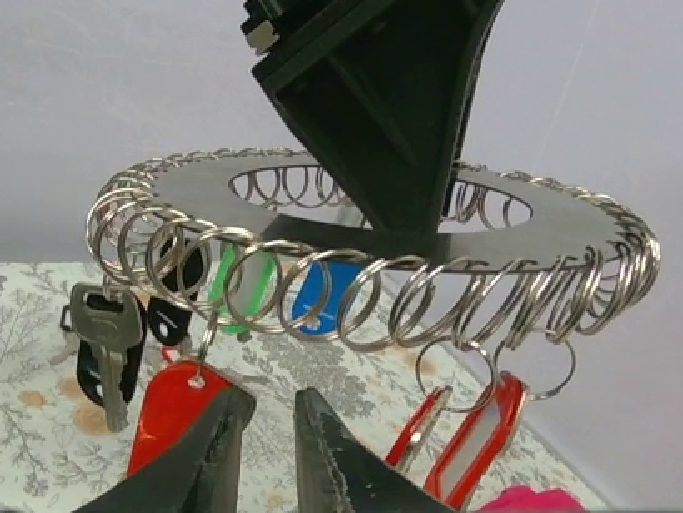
Picture a shutter sliding up over the image from the bottom. Which gets covered first: the blue tag at pixel (319, 293) or the red tag at pixel (170, 413)?
the red tag
To keep the blue tag at pixel (319, 293) from colliding with the red tag at pixel (170, 413), which sideways direction in the image should it not be moved, left or right?
left
If a pointer landed on the red tag at pixel (170, 413) when it was meant for the blue tag at pixel (319, 293), which direction would correct it, left or right?
right
If a loop walks image rows from top to bottom, which of the blue tag at pixel (319, 293) or the red tag at pixel (170, 413) does it hit last?
the red tag
